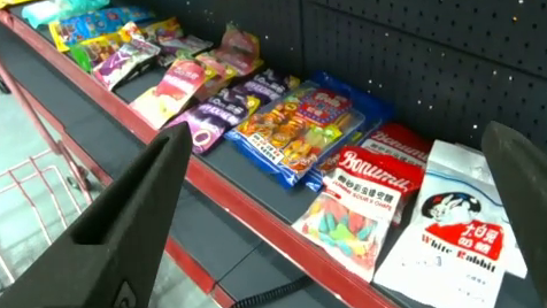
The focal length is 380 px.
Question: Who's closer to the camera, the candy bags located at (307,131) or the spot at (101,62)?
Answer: the candy bags located at (307,131)

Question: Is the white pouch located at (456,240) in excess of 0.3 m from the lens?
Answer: yes

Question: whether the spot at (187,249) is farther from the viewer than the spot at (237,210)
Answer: yes

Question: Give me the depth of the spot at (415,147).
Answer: about 0.588 m

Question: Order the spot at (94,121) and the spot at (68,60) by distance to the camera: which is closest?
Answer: the spot at (68,60)

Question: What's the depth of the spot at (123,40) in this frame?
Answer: about 0.946 m

